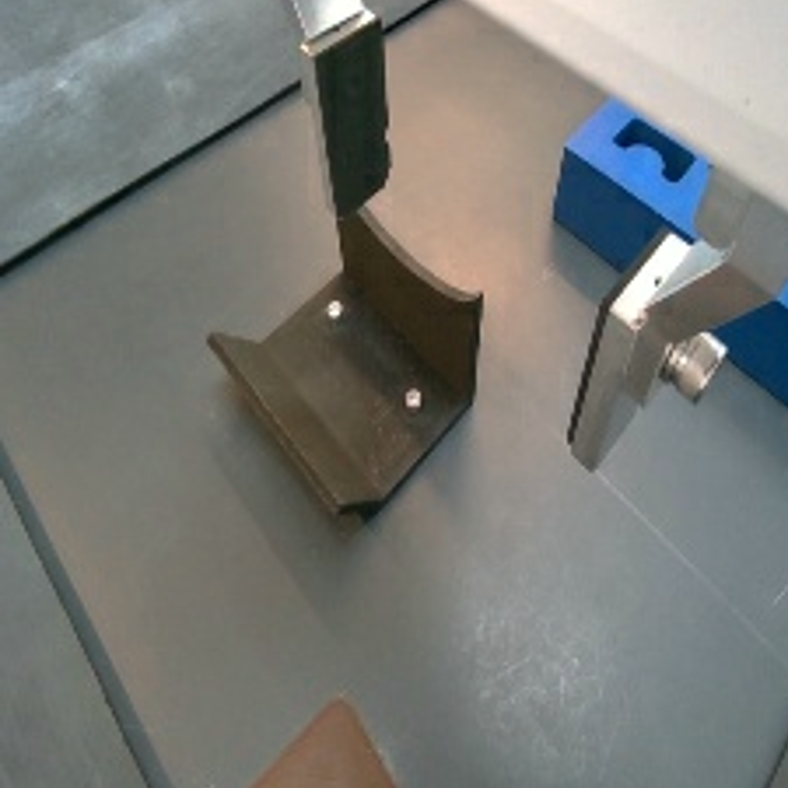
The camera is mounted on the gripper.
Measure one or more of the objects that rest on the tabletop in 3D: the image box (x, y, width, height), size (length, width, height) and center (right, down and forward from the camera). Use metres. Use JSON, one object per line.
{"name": "black metal bracket", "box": [210, 210, 273, 305], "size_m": [0.119, 0.105, 0.062], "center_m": [-0.029, -0.014, 0.323]}

